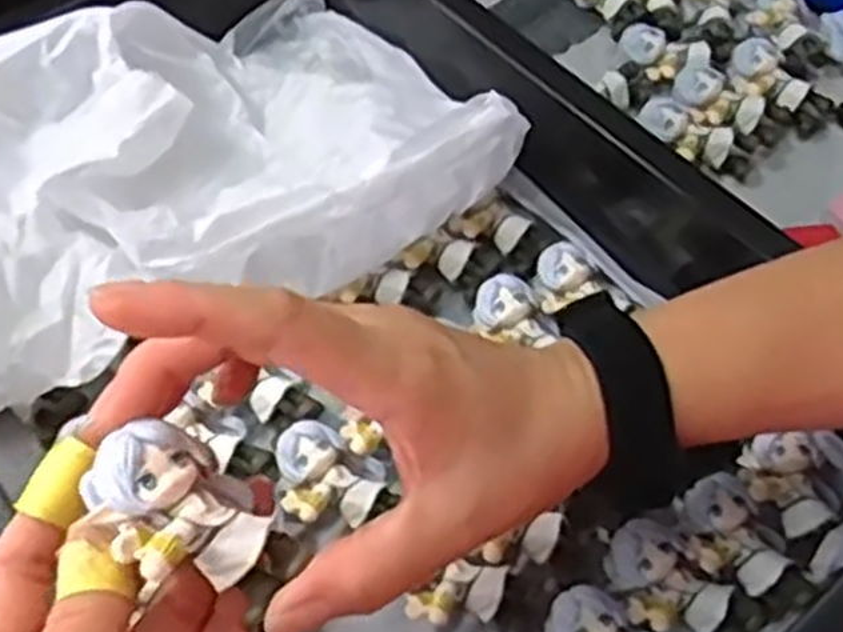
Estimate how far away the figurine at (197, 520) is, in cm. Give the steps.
Edge pixels: (60, 553), (307, 553)
Actual size ≈ 6.7 cm
Size in the image = 307 - 60 = 247 px
Focal length ≈ 1040 px
Depth = focal length · actual size / size in the image = 1040 · 6.7 / 247 = 28.2 cm
